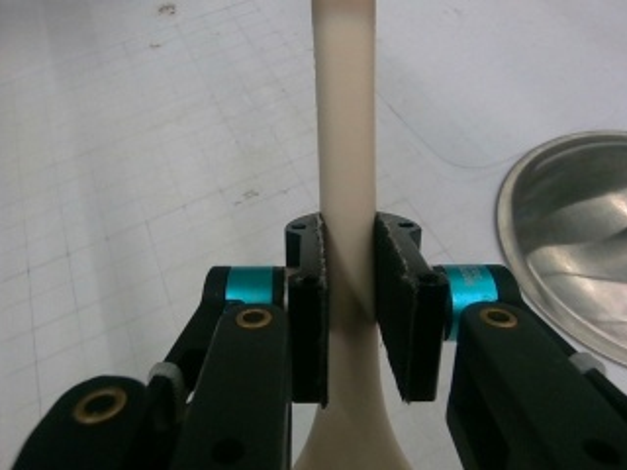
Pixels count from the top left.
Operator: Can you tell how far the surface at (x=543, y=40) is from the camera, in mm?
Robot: Roughly 314 millimetres from the viewpoint.
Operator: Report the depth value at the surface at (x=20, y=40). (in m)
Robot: Roughly 0.379 metres.
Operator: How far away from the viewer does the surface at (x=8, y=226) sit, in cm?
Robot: Maybe 26.2 centimetres.
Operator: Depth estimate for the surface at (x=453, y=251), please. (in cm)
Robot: Approximately 22.6 centimetres.
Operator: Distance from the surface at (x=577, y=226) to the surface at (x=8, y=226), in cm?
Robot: Looks like 33.0 centimetres.
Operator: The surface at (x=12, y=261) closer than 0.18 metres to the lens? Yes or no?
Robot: No.
